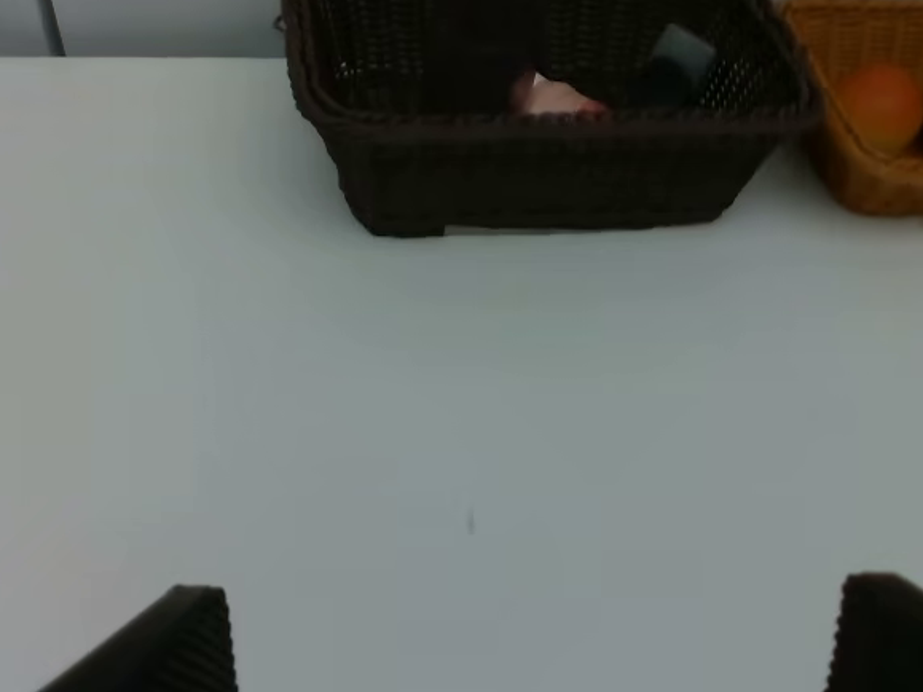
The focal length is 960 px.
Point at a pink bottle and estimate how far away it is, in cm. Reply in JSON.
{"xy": [550, 98], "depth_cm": 62.0}
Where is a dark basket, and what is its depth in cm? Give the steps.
Pixel: (547, 168)
Endpoints: (298, 111), (818, 111)
Span in pixels = 818 − 298 = 520 px
Actual span ≈ 29.0 cm
Depth = focal length × actual span ÷ span in pixels = 960 × 29.0 ÷ 520 = 53.5 cm
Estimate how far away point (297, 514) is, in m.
0.46
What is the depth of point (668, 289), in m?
0.60
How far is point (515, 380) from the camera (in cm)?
53.7
